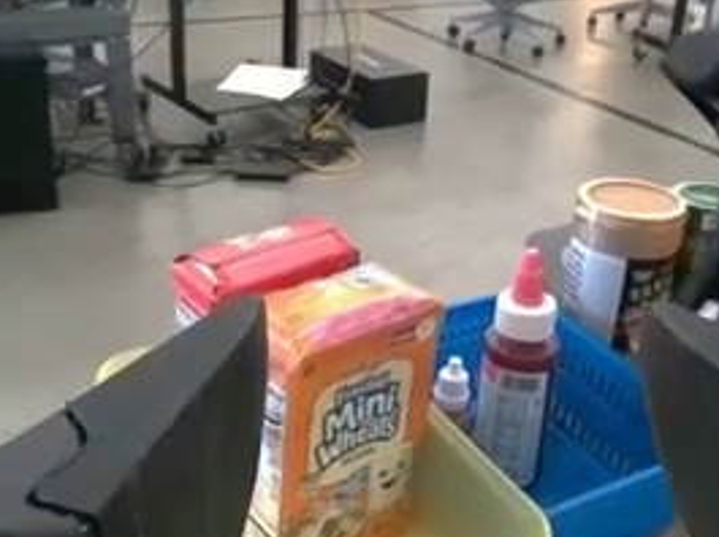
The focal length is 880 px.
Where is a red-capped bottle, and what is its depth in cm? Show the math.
Pixel: (516, 381)
Edges: (485, 362), (555, 372)
Size in pixels = √((555 − 485)² + (372 − 362)²) = 71 px
Real size ≈ 3.2 cm
Depth = focal length × real size ÷ size in pixels = 880 × 3.2 ÷ 71 = 39.7 cm
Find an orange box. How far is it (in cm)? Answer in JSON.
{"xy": [354, 324], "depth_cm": 32.7}
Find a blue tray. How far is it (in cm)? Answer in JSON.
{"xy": [625, 505], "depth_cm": 36.5}
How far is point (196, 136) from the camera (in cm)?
324.3
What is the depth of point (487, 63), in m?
4.353
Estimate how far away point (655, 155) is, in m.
3.288
